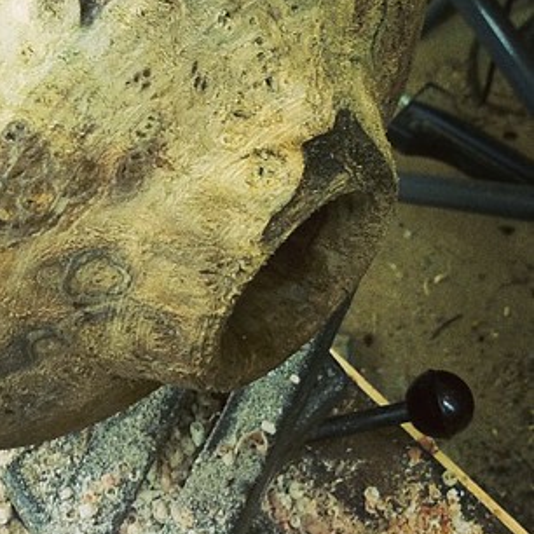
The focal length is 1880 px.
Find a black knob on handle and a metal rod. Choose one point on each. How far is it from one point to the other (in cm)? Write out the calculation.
Black knob on handle: at (417, 409), depth ≈ 75.3 cm
Metal rod: at (360, 421), depth ≈ 76.4 cm
Gap across the image ≈ 2.2 cm
Depth gap = 76.4 - 75.3 = 1.1 cm
Straight-line distance = sqrt(gap across the image^2 + depth gap^2) = sqrt(2.2^2 + 1.1^2) = 2.5 cm
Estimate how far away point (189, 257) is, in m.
0.53
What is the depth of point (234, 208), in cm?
52.7
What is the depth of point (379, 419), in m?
0.76
